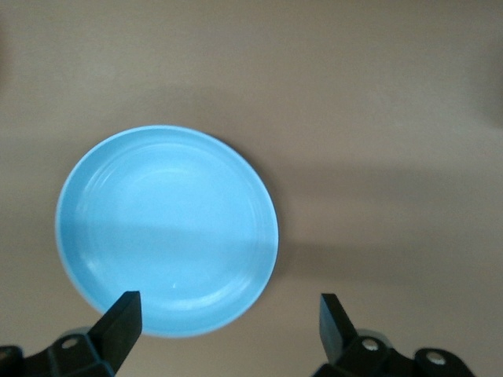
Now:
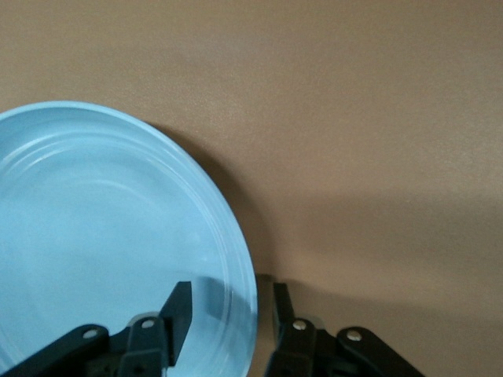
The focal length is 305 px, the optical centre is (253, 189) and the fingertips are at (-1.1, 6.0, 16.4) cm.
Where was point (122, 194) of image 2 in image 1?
[188, 177]
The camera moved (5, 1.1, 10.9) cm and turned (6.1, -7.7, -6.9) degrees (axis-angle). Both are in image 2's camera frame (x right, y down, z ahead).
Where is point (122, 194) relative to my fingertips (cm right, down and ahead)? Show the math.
In image 1: (188, 177)
Lens distortion: small
Corrected for the turn = (188, 177) rotated by (-6.1, 7.7, 6.9) degrees = (230, 204)
Shift in x = 230 - 122 = 108 px
Pixels from centre = 230 - 253 = -23 px
Depth = (focal length * move right - pixels from centre * move ahead) / shift = (305 * 5 - (-23) * 10.9) / 108 = (1525 - (-250.7)) / 108 = 1775.7 / 108 = 16.4 cm
Right of the camera = (x - centre x) * depth / focal length = (122 - 253) * 16.4 / 305 = -7.0 cm
Down from the camera = (y - centre y) * depth / focal length = (194 - 189) * 16.4 / 305 = 0.3 cm
Offset = (right, down, depth) - fingertips = (-7.0, 0.3, 16.4) - (-1.1, 6.0, 16.4) = (-5.9, -5.7, 0.0) cm
Between the fingers? no
